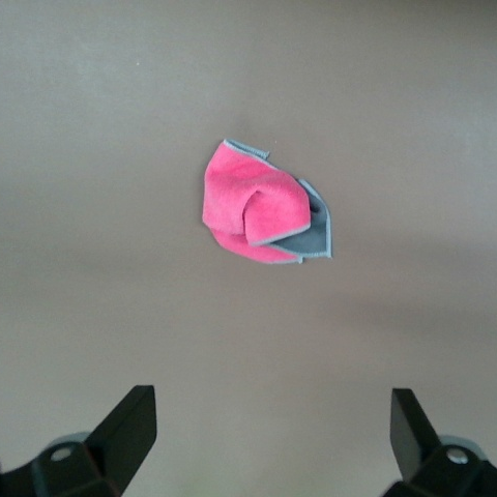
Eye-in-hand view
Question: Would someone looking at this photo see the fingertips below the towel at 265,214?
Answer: Yes.

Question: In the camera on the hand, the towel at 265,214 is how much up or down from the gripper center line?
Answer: 2.5 in up in the wrist view.

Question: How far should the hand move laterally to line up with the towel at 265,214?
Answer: It comes to 1.3 in to the left.

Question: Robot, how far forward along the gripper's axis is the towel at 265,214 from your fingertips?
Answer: 13.0 in more.

